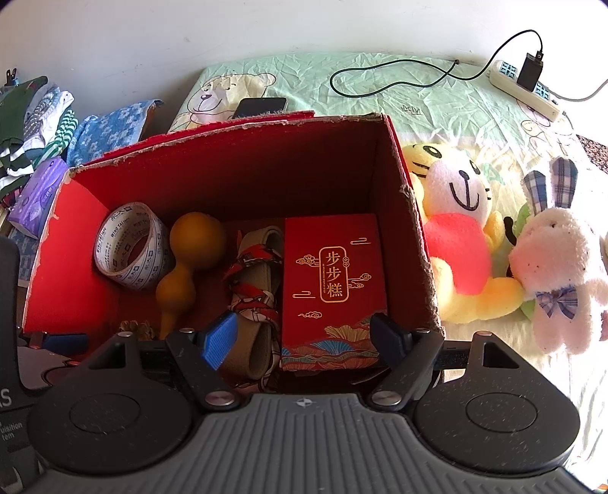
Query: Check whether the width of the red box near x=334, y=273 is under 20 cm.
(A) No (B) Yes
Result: B
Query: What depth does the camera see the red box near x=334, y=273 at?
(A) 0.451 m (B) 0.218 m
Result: B
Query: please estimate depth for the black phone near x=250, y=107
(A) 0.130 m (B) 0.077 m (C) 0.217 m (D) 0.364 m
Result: D
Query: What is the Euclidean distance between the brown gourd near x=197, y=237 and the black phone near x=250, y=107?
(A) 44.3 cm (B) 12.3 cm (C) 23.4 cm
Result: C
